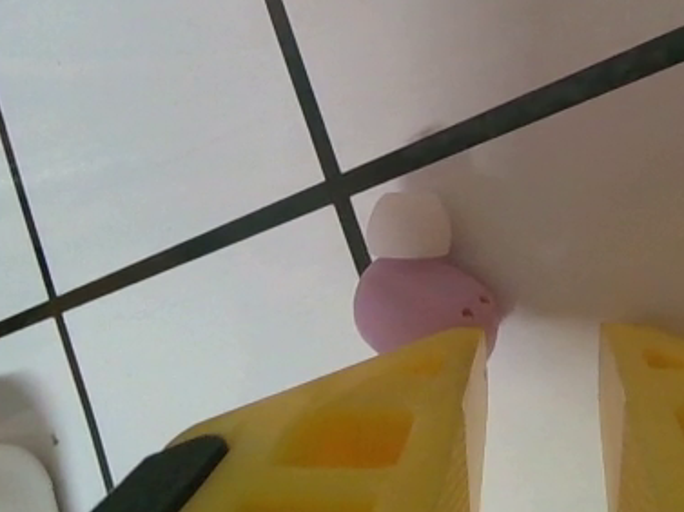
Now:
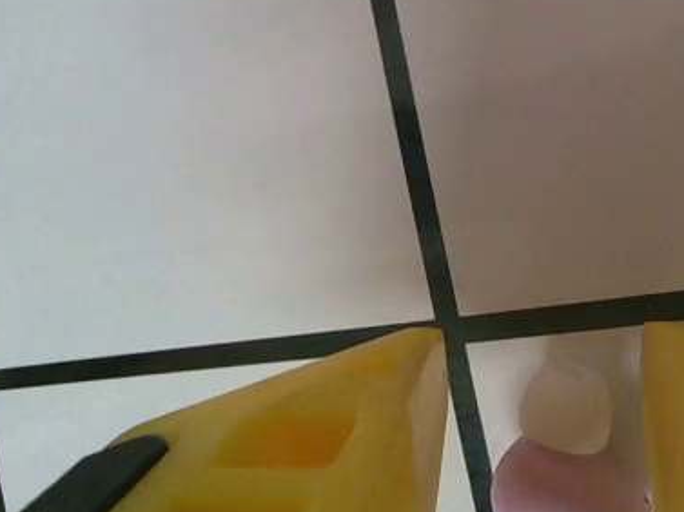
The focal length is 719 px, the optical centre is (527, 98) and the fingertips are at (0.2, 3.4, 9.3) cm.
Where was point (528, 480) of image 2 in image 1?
[381, 293]
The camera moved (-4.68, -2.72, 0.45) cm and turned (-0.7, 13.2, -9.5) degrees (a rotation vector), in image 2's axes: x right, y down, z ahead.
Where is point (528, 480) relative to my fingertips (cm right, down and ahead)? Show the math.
Same point in image 1: (381, 293)
Lens distortion: small
Corrected for the turn = (381, 293) rotated by (0.7, -13.2, 9.5) degrees = (165, 256)
Disparity in x = 165 − 528 = -363 px
Pixels from centre = 165 − 527 = -362 px
Depth = (focal length × move right − pixels from centre × move ahead) ÷ disparity = (719 × (-4.68) − (-362) × 0.45) ÷ (-363) = (-3364.92 − (-162.9)) ÷ (-363) = -3202.02 ÷ (-363) = 8.8 cm
Right of the camera = (x − centre x) × depth ÷ focal length = (528 − 527) × 8.8 ÷ 719 = 0.0 cm
Down from the camera = (y − centre y) × depth ÷ focal length = (480 − 98) × 8.8 ÷ 719 = 4.7 cm
From the fingertips = (right, down, depth) − fingertips = (0.0, 4.7, 8.8) − (0.2, 3.4, 9.3) = (-0.2, 1.3, -0.5) cm
If I closed now, would that point be between the fingertips? yes
